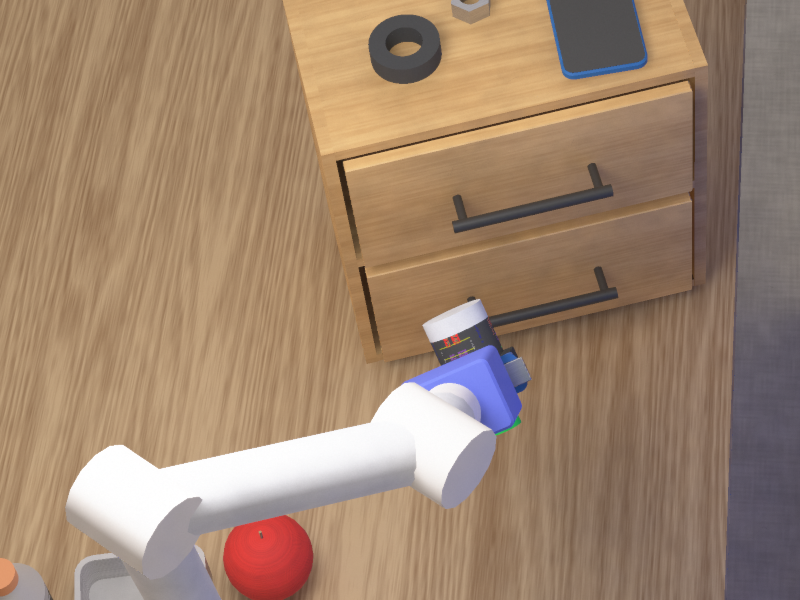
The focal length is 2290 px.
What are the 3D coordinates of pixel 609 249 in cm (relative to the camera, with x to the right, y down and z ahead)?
(19.0, -4.6, 207.8)

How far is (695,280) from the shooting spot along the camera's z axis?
2171mm

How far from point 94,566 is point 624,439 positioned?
494mm

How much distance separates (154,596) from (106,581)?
515 mm

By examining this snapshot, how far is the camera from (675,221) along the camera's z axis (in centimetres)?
206.4

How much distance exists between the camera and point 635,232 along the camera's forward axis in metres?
2.06

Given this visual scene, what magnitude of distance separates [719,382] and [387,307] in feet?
1.04

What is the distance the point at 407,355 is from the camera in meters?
2.15

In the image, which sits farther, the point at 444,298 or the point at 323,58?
the point at 444,298

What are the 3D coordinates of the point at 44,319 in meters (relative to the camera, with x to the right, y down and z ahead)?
(-0.348, 0.019, 2.236)

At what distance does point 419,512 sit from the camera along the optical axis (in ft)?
6.80

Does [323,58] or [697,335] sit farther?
[697,335]

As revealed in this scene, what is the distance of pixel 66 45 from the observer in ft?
7.98

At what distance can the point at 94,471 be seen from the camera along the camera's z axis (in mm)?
1486

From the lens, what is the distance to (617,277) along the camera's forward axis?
2.12 metres

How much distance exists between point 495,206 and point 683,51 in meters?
0.21

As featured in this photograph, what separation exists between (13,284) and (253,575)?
1.493ft

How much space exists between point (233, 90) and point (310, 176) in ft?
0.47

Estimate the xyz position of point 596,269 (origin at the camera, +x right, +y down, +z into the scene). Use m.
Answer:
(0.180, -0.028, 2.095)

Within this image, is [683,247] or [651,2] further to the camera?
[683,247]

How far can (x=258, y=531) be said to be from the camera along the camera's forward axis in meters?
2.00
